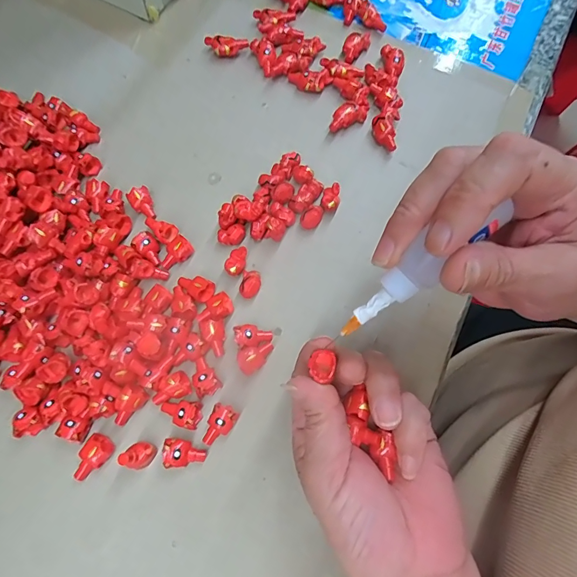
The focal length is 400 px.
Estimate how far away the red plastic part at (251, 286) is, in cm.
28.3
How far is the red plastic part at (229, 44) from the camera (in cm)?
35.5
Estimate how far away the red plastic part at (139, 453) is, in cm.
23.7
